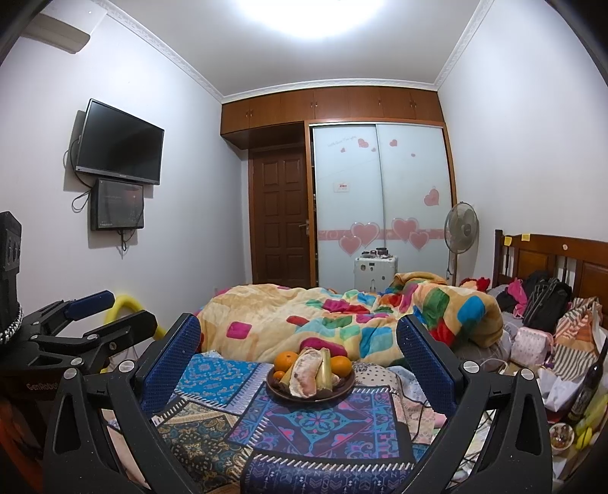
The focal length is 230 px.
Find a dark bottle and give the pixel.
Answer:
[589, 384]

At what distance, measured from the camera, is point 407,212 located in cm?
215.2

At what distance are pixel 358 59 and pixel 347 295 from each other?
218.7 centimetres

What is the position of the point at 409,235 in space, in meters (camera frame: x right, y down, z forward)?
(1.127, -0.171, 2.163)

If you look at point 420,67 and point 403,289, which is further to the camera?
point 420,67

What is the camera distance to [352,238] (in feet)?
7.591

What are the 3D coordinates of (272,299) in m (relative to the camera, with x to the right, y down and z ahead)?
(-0.126, 0.237, 1.167)

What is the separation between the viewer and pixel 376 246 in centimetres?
226.1

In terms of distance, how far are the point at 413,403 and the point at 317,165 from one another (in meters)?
2.293

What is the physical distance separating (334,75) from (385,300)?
2.315 m

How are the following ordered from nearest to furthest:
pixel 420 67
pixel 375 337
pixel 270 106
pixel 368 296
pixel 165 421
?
pixel 165 421
pixel 375 337
pixel 368 296
pixel 420 67
pixel 270 106

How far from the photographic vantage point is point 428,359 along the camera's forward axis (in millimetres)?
83

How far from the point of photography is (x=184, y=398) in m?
0.388

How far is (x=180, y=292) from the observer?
1802 mm

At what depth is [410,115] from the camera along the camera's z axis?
6.576 ft

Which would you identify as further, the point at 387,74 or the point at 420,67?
the point at 387,74

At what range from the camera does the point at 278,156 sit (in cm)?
298.8

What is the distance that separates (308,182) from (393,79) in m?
1.609
